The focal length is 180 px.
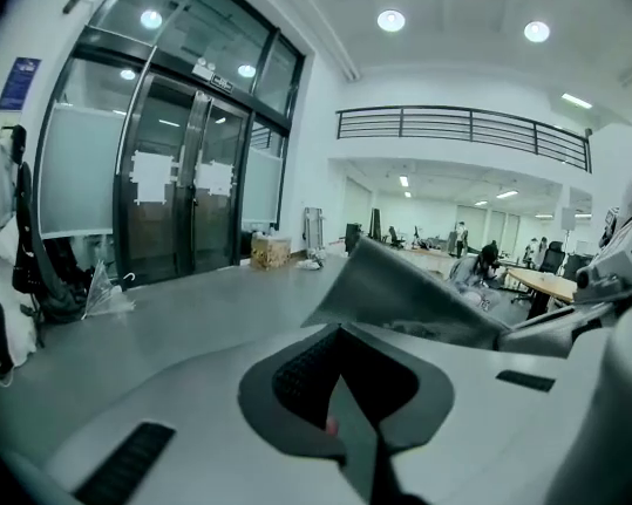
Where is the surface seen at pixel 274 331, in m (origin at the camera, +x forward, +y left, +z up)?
(1.443, 0.352, -0.661)

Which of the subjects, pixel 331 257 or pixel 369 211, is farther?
pixel 369 211

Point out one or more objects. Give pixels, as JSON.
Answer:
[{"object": "glass doors", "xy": [175, 198]}]

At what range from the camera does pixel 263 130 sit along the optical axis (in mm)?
2466

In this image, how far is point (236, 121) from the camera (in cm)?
203.5

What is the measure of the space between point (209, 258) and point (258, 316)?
4.305 feet

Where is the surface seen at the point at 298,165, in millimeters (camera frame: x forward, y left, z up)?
(2907, 333, 1514)

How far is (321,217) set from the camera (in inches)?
145.37

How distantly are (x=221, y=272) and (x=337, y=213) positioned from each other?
3.028m

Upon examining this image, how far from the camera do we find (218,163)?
2.081 meters

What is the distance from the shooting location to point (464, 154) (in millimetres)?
2235

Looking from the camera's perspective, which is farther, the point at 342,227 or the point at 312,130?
the point at 342,227

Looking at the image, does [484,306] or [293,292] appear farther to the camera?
[293,292]

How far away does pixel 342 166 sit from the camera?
4.090 metres

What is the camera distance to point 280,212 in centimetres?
314.9

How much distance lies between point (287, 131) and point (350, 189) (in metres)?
2.821

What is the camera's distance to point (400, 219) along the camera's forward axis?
641.1cm

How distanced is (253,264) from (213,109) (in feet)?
7.422
